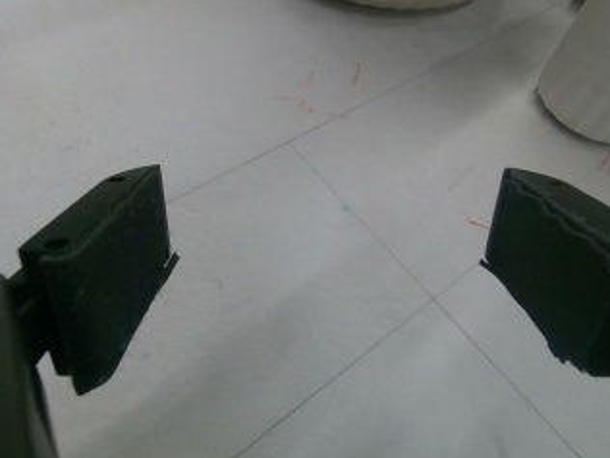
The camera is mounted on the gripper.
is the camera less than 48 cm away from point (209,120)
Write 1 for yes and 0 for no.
1
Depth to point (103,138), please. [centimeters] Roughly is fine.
19 cm
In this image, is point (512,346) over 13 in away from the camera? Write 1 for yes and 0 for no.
0
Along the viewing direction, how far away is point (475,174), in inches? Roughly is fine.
8 in
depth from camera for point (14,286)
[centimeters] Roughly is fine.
7 cm
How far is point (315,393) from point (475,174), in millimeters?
121 mm
